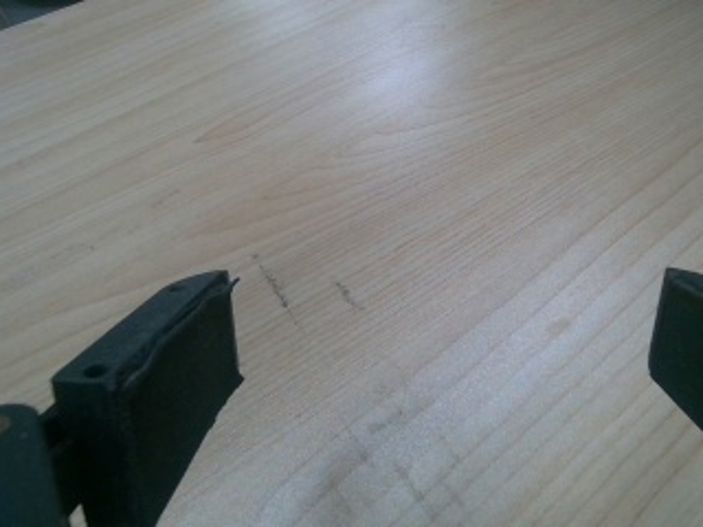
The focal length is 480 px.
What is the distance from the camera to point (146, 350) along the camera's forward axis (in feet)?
0.23

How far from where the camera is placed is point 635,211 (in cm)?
18.7

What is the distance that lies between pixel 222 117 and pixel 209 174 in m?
0.04

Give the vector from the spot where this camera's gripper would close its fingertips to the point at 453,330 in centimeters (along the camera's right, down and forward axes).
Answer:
(1.7, 1.6, 5.6)

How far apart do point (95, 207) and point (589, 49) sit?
26.2 centimetres

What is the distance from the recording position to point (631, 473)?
0.14 meters

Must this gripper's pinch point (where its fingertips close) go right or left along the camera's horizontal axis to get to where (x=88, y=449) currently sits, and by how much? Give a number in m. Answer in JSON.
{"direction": "left", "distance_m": 0.054}

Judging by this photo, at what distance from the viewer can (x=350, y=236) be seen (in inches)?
7.75

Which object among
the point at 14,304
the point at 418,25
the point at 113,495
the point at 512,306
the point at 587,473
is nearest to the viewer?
the point at 113,495

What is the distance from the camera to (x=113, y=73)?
0.918 ft

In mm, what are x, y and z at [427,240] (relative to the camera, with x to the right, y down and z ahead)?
(31, -9, 192)

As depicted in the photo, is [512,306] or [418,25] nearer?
[512,306]

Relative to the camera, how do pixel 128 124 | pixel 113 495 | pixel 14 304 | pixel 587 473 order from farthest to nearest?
pixel 128 124
pixel 14 304
pixel 587 473
pixel 113 495

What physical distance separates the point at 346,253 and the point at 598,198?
109 millimetres

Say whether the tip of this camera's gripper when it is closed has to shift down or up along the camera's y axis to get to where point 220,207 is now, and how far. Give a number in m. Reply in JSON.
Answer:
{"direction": "up", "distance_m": 0.032}

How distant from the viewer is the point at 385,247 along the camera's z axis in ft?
0.63

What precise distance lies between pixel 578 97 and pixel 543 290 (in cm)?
11.6

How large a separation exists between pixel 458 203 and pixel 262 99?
4.76 inches

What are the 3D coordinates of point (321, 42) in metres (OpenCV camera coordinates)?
(-0.017, -0.127, 0.276)

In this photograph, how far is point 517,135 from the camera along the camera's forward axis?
219mm

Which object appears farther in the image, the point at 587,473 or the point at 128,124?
the point at 128,124

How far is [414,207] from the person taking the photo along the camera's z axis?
0.661 ft

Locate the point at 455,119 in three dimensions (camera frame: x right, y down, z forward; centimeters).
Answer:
(5.1, -7.0, 22.9)

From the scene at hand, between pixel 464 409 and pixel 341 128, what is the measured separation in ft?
0.48

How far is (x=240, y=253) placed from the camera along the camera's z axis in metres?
0.20

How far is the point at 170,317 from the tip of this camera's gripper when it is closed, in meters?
0.06
